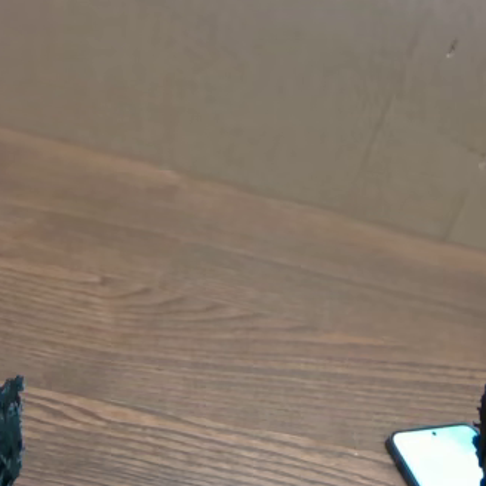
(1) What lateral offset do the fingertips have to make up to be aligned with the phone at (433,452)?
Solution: 11.9 cm to the right
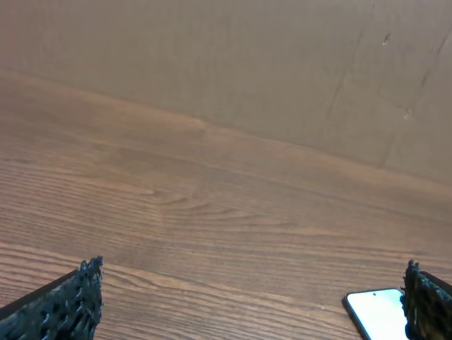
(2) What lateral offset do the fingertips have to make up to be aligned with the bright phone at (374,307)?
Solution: 11.9 cm to the right
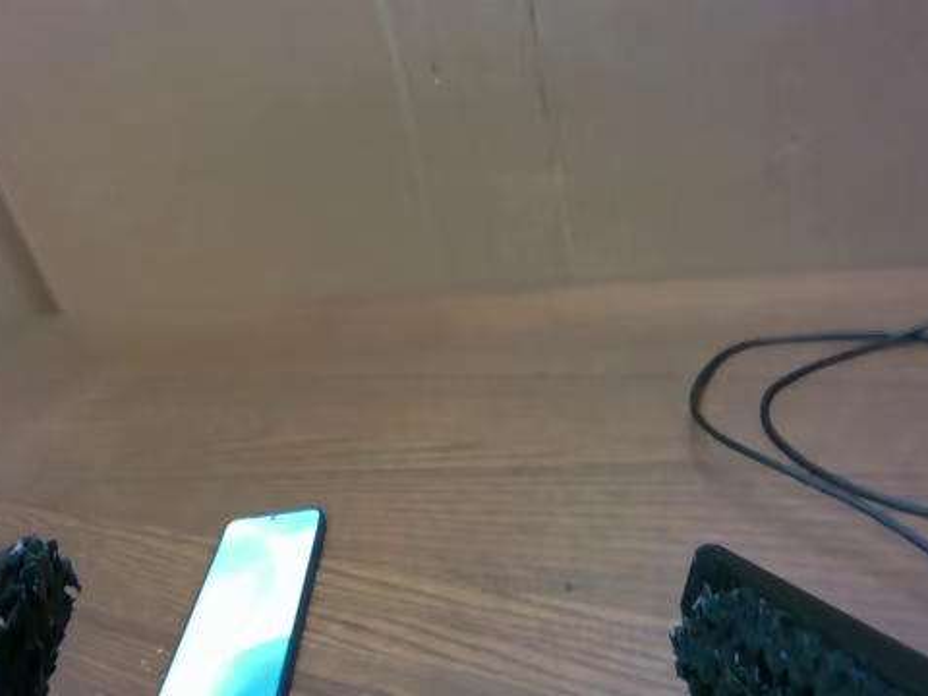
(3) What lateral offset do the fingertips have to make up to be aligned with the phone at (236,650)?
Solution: 8.3 cm to the left
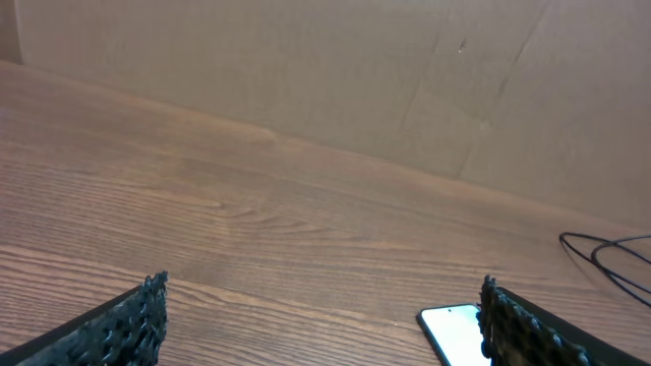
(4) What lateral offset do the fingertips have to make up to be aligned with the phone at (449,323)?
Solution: 11.9 cm to the right
